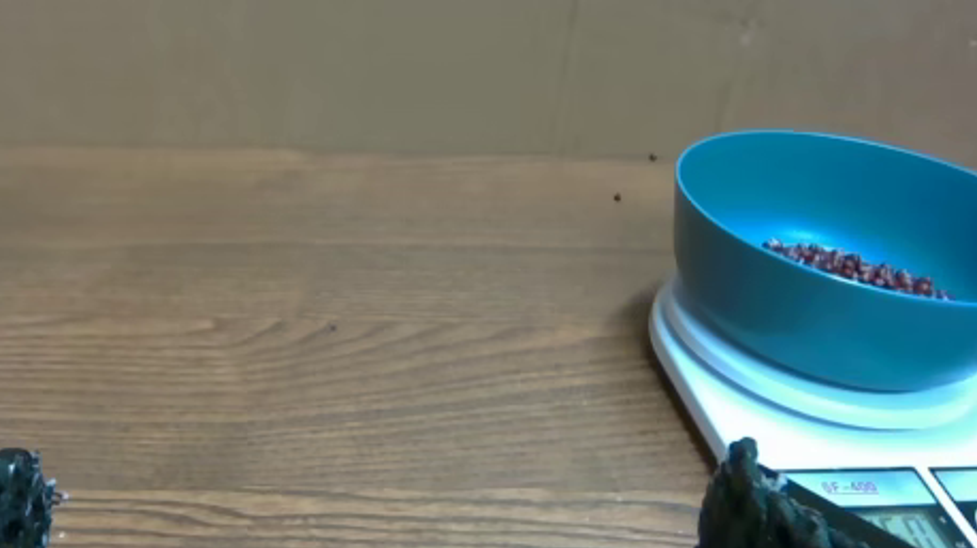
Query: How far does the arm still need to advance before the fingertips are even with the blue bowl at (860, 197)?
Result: 0.291 m.
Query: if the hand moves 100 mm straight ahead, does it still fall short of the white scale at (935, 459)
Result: yes
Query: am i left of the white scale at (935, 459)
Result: yes
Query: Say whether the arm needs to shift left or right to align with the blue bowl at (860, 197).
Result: That's right.
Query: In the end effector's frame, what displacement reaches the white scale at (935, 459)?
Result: Go 0.236 m right, 0.140 m down and 0.154 m forward.
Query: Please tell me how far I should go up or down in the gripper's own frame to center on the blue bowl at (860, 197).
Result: In the end effector's frame, the vertical correction needed to align with the blue bowl at (860, 197) is 0.074 m down.
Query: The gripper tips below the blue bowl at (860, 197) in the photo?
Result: Yes.
